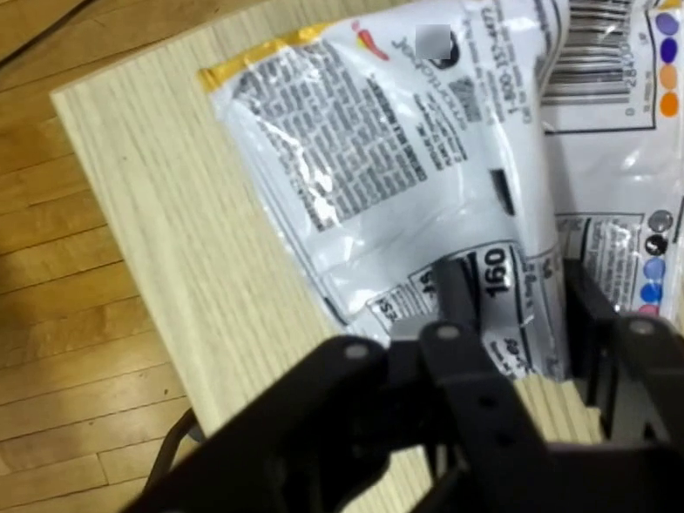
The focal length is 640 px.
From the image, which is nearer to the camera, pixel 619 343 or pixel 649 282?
pixel 619 343

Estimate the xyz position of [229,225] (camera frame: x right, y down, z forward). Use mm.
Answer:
(-35, -10, 204)

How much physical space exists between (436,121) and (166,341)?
123 mm

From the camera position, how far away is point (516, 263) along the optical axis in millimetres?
145

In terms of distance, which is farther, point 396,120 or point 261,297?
point 261,297

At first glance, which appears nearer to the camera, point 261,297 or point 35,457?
point 261,297

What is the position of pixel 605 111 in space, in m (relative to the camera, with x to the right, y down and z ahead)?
(0.060, -0.033, 0.141)

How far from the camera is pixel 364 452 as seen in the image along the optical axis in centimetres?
11.6

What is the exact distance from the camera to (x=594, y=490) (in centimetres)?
8.4

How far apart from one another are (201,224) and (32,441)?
1.06 metres

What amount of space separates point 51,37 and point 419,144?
0.98 m

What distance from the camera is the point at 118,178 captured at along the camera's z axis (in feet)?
0.68

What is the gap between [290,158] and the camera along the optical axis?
0.15 metres

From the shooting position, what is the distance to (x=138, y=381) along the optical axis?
1.05m

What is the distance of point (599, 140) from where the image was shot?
0.14 meters

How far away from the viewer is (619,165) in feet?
0.47

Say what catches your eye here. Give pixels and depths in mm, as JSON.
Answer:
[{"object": "white printed snack bag", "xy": [371, 138], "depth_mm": 147}]

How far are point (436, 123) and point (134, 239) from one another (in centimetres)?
11.4
